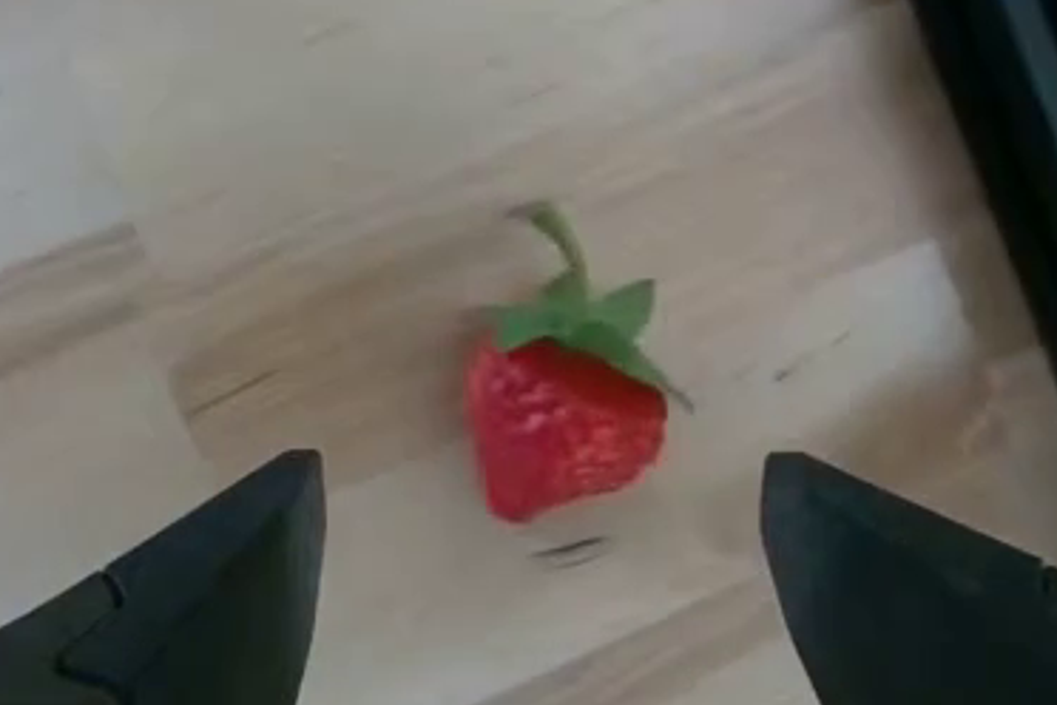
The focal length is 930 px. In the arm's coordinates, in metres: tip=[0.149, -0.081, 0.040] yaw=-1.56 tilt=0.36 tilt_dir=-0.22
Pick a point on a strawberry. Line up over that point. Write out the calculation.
Strawberry: pixel (566, 419)
Where the gripper would land: (527, 449)
Error right in the picture ~ 0.005 m
Error up in the picture ~ 0.005 m
Picture right, in the arm's axes = (cos(yaw), sin(yaw)) = (cos(-1.56), sin(-1.56)) = (0.011, -1.000)
Picture up, in the arm's axes = (-sin(yaw), cos(yaw)) = (1.000, 0.011)
Move = error right * picture right + error up * picture up = 0.005 * (0.011, -1.000) + 0.005 * (1.000, 0.011) = (0.005, -0.005) m
New position = tip + move = (0.149, -0.081) + (0.005, -0.005) = (0.154, -0.086) m
Length of the move = sqrt(0.005**2 + (-0.005)**2) = 0.007 m
Lined up before moving (within 0.02 m)? 0.007 < 0.02, so yes
